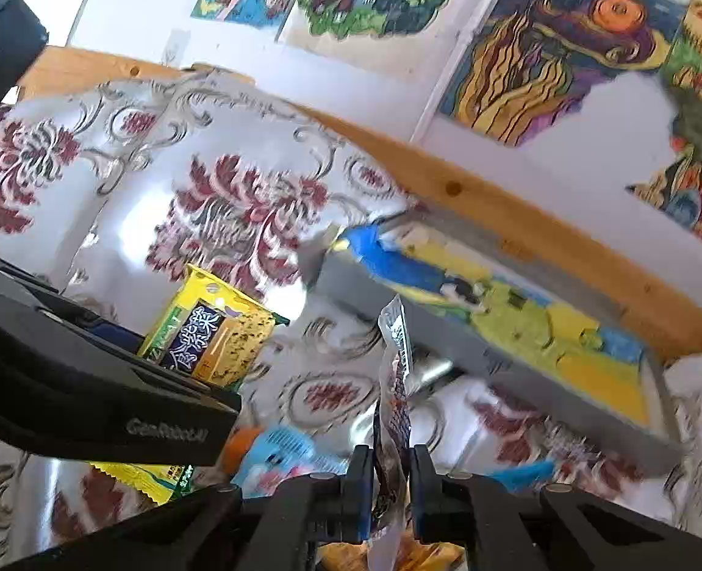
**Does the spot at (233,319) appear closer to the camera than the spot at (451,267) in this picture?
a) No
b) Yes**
b

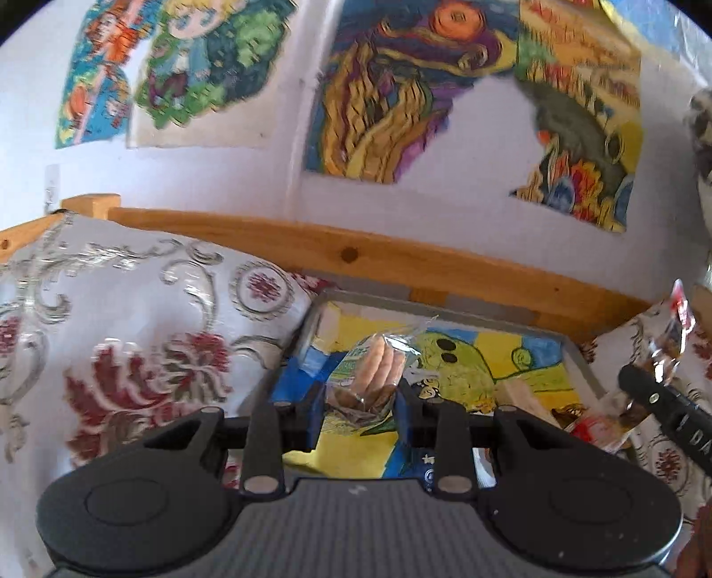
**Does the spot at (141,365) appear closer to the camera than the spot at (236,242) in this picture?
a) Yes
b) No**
a

